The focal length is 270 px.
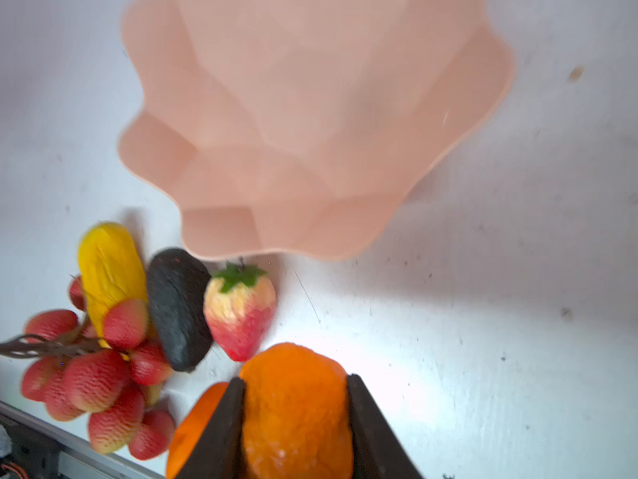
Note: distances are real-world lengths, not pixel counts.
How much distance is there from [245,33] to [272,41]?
23 mm

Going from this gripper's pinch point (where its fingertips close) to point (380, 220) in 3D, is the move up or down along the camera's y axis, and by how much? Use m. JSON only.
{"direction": "up", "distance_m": 0.059}

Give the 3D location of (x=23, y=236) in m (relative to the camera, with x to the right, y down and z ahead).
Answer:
(-0.380, -0.003, 0.308)

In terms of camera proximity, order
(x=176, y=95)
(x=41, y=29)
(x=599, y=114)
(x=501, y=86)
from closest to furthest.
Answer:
(x=501, y=86), (x=599, y=114), (x=176, y=95), (x=41, y=29)

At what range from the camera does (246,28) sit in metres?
0.215

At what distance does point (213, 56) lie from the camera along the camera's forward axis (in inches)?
8.59

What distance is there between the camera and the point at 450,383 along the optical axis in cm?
18.8

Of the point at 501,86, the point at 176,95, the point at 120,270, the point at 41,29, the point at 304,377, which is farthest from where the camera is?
the point at 41,29

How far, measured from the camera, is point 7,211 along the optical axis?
31.8 cm

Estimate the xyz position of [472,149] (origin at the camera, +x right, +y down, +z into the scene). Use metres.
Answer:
(0.101, -0.056, 0.190)

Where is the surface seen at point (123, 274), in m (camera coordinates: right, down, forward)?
(-0.180, 0.030, 0.230)

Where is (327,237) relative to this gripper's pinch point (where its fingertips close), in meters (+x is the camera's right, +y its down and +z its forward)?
(0.014, -0.051, 0.059)

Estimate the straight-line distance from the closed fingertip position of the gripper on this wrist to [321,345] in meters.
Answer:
0.120

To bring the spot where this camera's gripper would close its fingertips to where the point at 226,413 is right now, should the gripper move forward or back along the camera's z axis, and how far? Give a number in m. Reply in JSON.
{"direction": "back", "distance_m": 0.021}

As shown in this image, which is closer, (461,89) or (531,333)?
(461,89)

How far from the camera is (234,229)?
177 millimetres

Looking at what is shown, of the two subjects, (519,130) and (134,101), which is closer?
(519,130)

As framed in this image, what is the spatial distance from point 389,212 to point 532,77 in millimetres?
136

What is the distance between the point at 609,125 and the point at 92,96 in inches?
17.85

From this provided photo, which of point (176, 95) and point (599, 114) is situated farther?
point (176, 95)

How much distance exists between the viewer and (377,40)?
0.637ft

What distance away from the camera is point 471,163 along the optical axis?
19.0 centimetres

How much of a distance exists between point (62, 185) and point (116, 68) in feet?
0.475

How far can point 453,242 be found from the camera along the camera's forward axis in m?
0.191

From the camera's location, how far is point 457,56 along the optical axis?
0.152m

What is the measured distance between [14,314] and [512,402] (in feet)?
1.734

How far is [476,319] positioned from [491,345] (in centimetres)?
1.7
